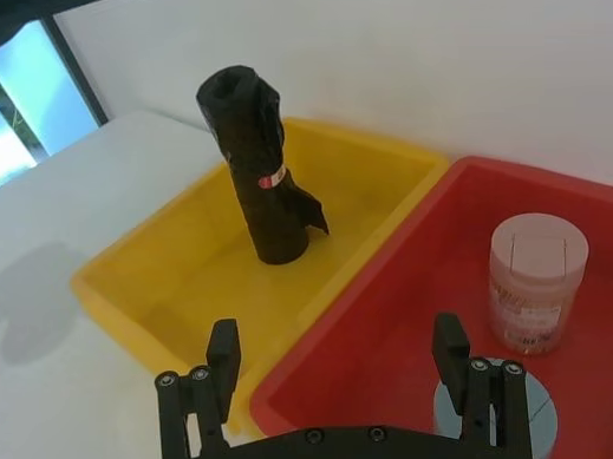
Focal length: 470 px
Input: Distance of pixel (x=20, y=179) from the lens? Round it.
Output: about 61cm
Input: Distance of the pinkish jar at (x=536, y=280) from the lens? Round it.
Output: about 24cm
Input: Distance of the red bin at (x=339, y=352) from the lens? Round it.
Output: about 27cm
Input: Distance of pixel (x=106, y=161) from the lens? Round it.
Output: about 60cm
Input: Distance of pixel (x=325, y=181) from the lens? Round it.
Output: about 44cm
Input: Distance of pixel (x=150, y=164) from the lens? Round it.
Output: about 57cm
